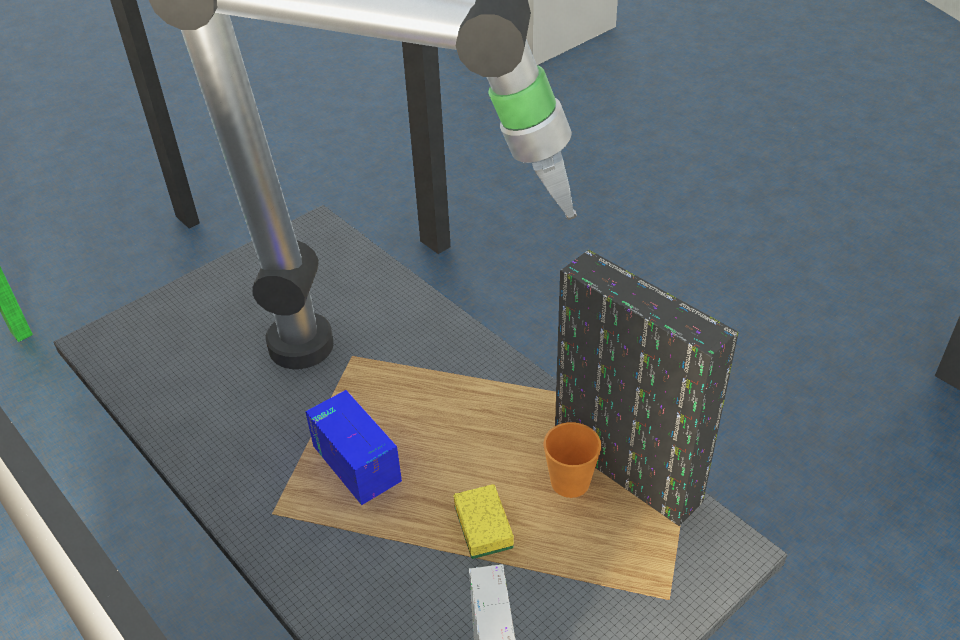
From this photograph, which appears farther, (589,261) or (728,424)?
(728,424)

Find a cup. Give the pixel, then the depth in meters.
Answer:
[571, 451], 1.333 meters

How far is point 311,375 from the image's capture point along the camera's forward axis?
1498 mm

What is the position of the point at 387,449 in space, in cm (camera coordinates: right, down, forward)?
(-12.1, 17.0, 128.9)

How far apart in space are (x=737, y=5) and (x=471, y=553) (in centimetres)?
353.0

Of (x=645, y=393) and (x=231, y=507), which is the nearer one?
(x=645, y=393)

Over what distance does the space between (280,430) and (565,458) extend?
41.4 centimetres

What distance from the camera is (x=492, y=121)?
356.6 centimetres

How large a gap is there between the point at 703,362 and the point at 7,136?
327.7 cm

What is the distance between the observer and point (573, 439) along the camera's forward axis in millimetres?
1320

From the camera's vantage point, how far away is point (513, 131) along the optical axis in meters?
1.184

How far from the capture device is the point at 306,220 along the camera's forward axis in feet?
5.847

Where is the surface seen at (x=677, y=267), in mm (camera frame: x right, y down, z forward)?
(592, -157, 2944)

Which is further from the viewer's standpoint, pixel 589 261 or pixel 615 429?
pixel 615 429

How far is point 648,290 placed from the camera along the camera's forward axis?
3.747 ft

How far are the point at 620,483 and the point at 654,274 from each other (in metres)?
1.671

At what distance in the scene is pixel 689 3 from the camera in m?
4.199

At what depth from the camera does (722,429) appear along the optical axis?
2.482 metres

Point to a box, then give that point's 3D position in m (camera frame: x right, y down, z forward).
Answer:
(354,446), at (-0.165, 0.167, 1.294)
